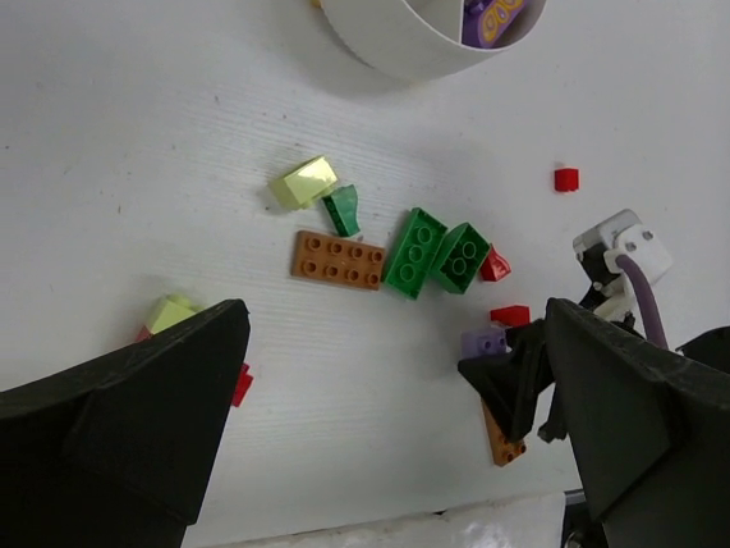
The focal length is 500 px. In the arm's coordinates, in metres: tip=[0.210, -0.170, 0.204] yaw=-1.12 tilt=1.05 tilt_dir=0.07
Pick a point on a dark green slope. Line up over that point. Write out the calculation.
Dark green slope: at (341, 210)
Spot straight below the gripper: (231, 292)
Offset right in the image: about 0.068 m
Offset up in the image: about 0.055 m
Image right, in the arm's axes = (cos(yaw), sin(yaw)) = (cos(-1.12), sin(-1.12)) = (0.436, -0.900)
Image up, in the arm's axes = (-sin(yaw), cos(yaw)) = (0.900, 0.436)
Move = offset right * image right + offset up * image up = 0.068 * (0.436, -0.900) + 0.055 * (0.900, 0.436) = (0.079, -0.037) m
Target = tip + move = (0.210, -0.170) + (0.079, -0.037) = (0.289, -0.207) m
Length of the move = sqrt(0.079^2 + (-0.037)^2) = 0.087 m
Lined up already (within 0.02 m)? 0.087 >= 0.02, so no
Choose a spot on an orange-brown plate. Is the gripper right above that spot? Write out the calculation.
Orange-brown plate: at (339, 260)
Spot straight below the gripper: (231, 292)
Offset right in the image: about 0.069 m
Offset up in the image: about 0.022 m
Image right, in the arm's axes = (cos(yaw), sin(yaw)) = (cos(-1.12), sin(-1.12)) = (0.436, -0.900)
Image up, in the arm's axes = (-sin(yaw), cos(yaw)) = (0.900, 0.436)
Move = offset right * image right + offset up * image up = 0.069 * (0.436, -0.900) + 0.022 * (0.900, 0.436) = (0.050, -0.053) m
Target = tip + move = (0.210, -0.170) + (0.050, -0.053) = (0.260, -0.223) m
Length of the move = sqrt(0.050^2 + (-0.053)^2) = 0.073 m
Lined up (within 0.02 m)? 0.073 >= 0.02, so no
